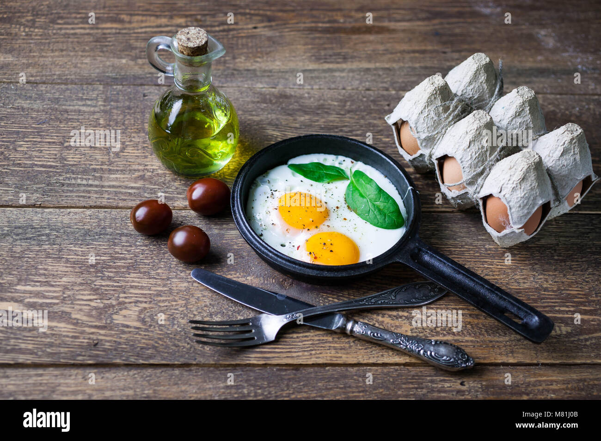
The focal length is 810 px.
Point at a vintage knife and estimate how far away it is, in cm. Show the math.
Location: (350, 326)
Endpoints: (193, 278), (472, 359)
Size in the image = √((472 − 193)² + (359 − 278)²) = 291 px
Real size ≈ 21.6 cm
Distance from the camera = focal length × real size / size in the image = 810 × 21.6 / 291 = 60.1 cm
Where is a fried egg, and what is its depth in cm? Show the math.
Location: (317, 215)
Endpoints: (248, 197), (402, 234)
Size in the image = √((402 − 248)² + (234 − 197)²) = 158 px
Real size ≈ 12.4 cm
Distance from the camera = focal length × real size / size in the image = 810 × 12.4 / 158 = 63.6 cm
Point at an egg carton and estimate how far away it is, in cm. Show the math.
Location: (490, 156)
Endpoints: (413, 89), (579, 201)
Size in the image = √((579 − 413)² + (201 − 89)²) = 200 px
Real size ≈ 15.5 cm
Distance from the camera = focal length × real size / size in the image = 810 × 15.5 / 200 = 62.8 cm
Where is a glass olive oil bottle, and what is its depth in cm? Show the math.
Location: (192, 108)
Endpoints: (183, 30), (199, 176)
Size in the image = √((199 − 183)² + (176 − 30)²) = 147 px
Real size ≈ 11.8 cm
Distance from the camera = focal length × real size / size in the image = 810 × 11.8 / 147 = 65.0 cm
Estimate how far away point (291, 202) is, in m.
0.639
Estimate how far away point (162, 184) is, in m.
0.673
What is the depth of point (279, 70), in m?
0.775
